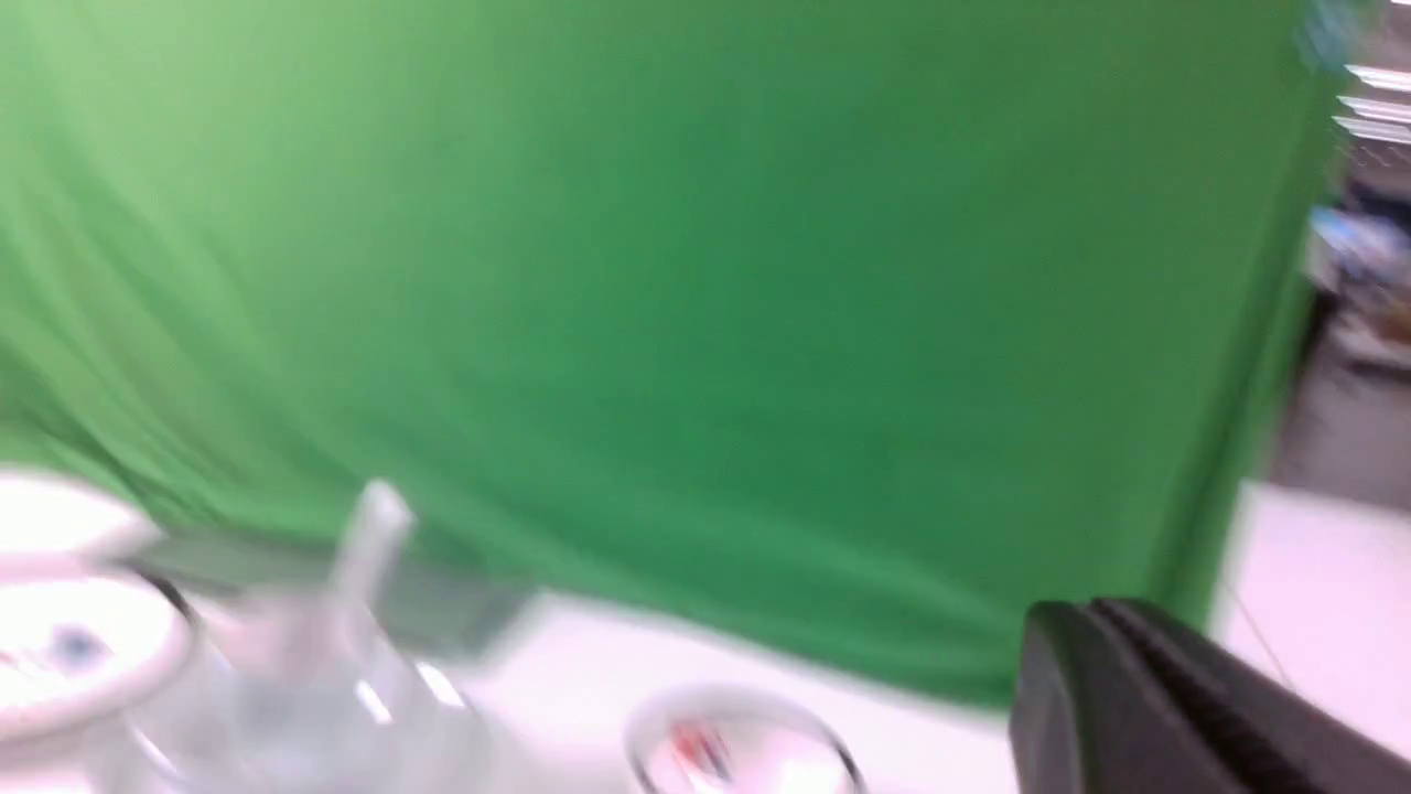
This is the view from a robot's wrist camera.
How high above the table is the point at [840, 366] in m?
0.222 metres.
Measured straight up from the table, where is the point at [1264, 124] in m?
0.404 metres.
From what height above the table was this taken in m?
0.354 metres.
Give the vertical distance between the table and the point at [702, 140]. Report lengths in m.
0.349 metres.
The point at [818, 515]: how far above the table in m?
0.118 metres.
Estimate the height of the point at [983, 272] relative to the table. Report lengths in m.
0.297 metres.
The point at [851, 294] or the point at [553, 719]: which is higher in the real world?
The point at [851, 294].
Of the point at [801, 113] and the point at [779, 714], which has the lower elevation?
The point at [779, 714].
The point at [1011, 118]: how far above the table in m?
0.388 metres.
